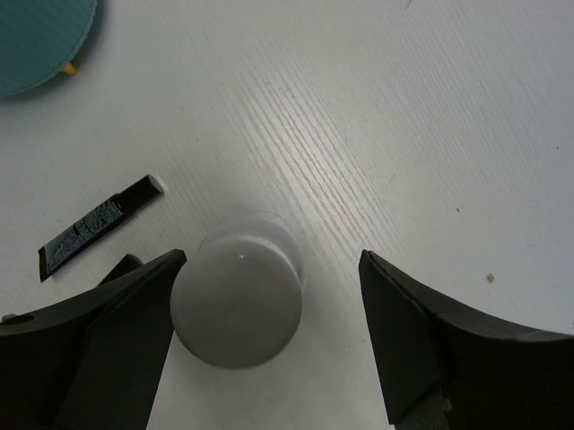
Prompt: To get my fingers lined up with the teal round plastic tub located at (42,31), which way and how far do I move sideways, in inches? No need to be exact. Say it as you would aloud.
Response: five inches left

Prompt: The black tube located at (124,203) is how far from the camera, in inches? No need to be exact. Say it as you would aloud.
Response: nine inches

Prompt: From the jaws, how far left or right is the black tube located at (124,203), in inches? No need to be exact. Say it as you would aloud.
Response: four inches left

